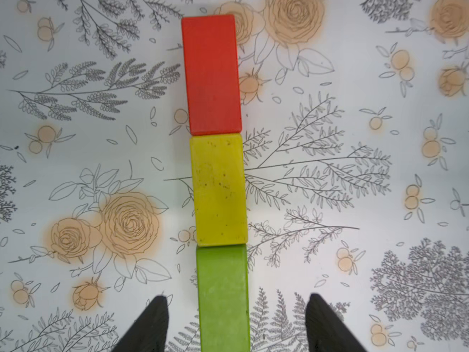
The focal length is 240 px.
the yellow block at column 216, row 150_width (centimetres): 2.9
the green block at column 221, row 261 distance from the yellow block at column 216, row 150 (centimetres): 6.0
